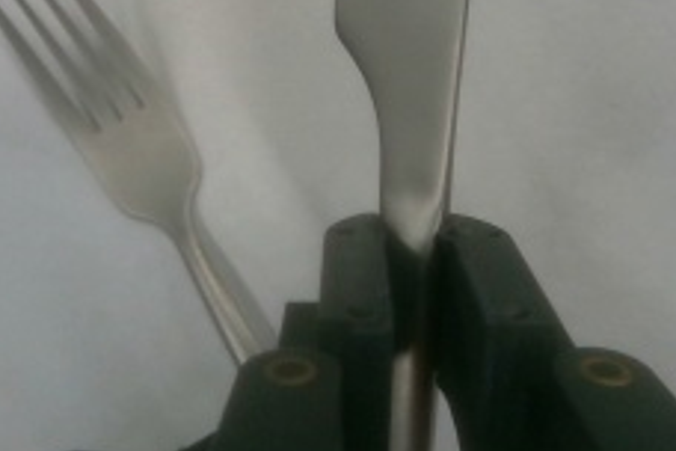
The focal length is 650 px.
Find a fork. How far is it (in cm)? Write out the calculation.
Pixel: (114, 111)
Endpoints: (99, 178), (182, 120)
Size in pixels = √((182 − 99)² + (178 − 120)²) = 101 px
True size ≈ 2.4 cm
Depth = focal length × true size ÷ size in pixels = 650 × 2.4 ÷ 101 = 15.4 cm
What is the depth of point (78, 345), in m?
0.152
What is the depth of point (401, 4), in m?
0.091
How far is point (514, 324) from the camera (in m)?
0.071
